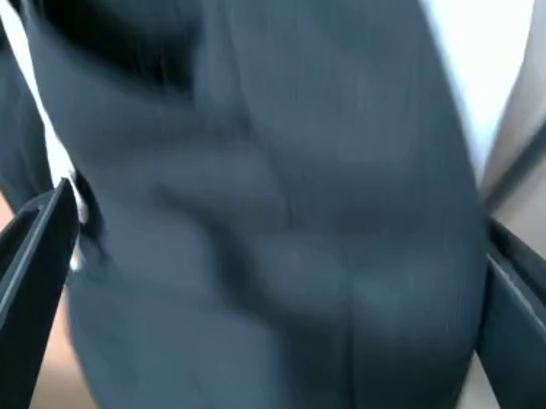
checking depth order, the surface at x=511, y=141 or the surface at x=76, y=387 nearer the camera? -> the surface at x=511, y=141
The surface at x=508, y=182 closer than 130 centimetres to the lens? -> yes
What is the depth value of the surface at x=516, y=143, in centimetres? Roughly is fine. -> 67 centimetres
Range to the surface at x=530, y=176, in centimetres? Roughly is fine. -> 69 centimetres
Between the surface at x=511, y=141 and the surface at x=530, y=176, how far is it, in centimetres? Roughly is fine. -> 6 centimetres
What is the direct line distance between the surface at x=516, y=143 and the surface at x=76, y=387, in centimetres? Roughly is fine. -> 105 centimetres
